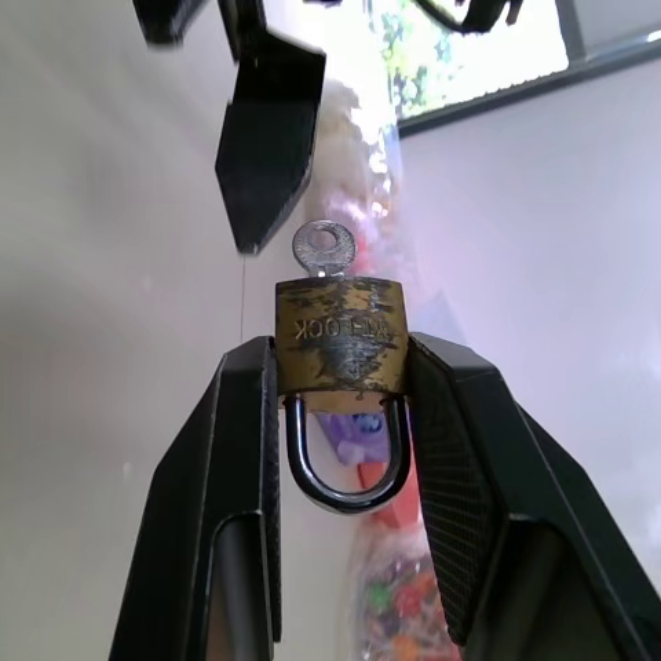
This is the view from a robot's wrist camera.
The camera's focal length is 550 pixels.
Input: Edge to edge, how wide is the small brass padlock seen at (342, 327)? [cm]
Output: 2.1 centimetres
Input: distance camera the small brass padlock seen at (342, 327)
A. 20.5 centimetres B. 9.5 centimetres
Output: B
